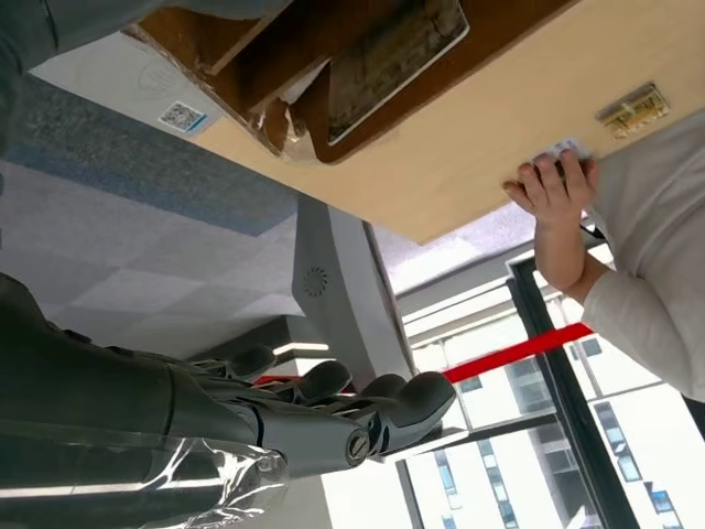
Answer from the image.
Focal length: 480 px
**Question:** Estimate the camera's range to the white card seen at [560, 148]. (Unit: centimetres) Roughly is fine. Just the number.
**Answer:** 56

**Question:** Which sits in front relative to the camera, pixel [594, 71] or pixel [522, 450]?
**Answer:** pixel [594, 71]

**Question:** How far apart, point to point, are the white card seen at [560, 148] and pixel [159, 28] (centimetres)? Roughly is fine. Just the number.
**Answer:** 50

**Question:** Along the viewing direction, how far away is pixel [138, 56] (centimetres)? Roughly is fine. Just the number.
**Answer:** 26

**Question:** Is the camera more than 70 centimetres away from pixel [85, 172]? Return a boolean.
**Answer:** true

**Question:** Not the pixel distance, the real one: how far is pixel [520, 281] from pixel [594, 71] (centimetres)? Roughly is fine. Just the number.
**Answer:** 344

